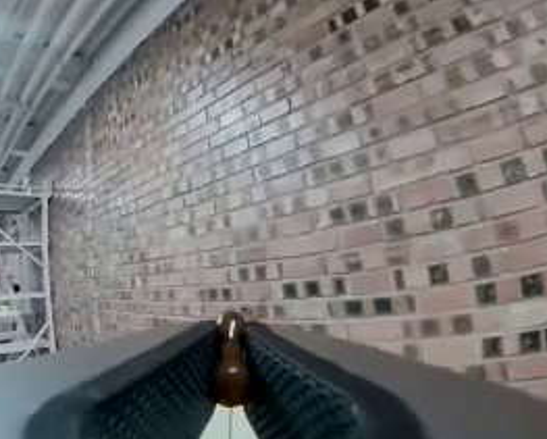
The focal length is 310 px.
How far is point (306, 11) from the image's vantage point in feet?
2.846

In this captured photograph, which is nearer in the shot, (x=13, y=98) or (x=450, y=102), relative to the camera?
(x=450, y=102)

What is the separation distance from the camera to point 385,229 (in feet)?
2.504

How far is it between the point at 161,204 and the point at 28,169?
2.854m

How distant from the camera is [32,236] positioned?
8.206 feet

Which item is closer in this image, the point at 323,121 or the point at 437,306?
the point at 437,306

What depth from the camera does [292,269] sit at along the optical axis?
3.021 feet

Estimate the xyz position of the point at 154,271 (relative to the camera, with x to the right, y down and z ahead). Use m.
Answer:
(-0.517, 0.239, 1.329)

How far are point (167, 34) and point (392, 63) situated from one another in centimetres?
113.8

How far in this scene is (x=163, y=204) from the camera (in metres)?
1.294

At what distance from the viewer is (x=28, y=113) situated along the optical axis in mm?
2129

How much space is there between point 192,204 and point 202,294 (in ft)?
1.119

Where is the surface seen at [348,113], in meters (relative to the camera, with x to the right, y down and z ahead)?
(0.206, -0.281, 0.810)

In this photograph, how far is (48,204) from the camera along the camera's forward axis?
7.707 ft

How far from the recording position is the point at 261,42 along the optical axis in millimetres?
978

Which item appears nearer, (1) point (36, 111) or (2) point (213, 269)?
(2) point (213, 269)

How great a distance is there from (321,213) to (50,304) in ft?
8.142
